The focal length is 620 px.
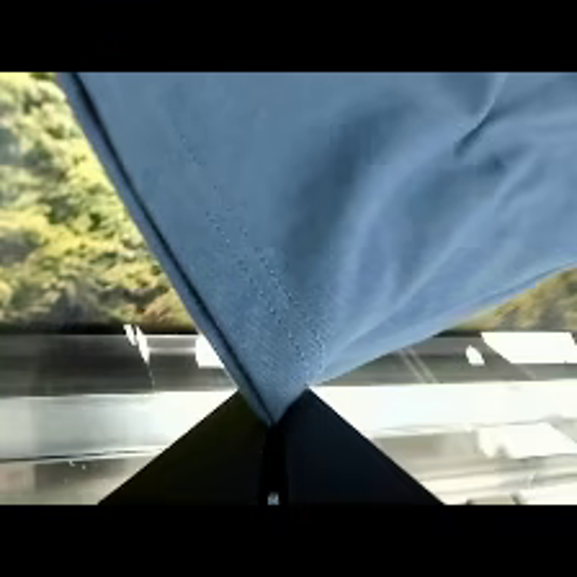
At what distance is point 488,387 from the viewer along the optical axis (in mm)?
395

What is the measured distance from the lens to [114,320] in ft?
0.913

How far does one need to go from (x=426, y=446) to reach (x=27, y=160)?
1.004 ft

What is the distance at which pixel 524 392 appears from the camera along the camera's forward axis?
1.345 feet

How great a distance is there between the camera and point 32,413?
29.4 cm

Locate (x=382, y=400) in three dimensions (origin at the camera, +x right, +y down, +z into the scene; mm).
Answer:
(68, 61, 370)

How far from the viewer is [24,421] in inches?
11.62

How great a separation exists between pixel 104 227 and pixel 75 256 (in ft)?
0.057

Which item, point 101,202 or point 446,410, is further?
point 446,410

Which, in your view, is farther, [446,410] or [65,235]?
[446,410]

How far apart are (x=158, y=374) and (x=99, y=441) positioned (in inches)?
1.95

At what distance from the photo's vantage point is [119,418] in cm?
31.2

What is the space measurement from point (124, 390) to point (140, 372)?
13 millimetres

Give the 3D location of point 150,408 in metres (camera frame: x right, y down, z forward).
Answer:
(-0.060, 0.056, 0.315)

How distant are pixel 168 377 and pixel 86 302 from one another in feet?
0.203

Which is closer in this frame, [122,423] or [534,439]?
[122,423]

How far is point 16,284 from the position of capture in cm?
25.3

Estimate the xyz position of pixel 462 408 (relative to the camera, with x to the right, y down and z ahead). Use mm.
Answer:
(125, 71, 399)

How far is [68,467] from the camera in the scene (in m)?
0.324

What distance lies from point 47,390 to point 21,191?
0.339 feet

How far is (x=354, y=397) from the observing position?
0.361 meters
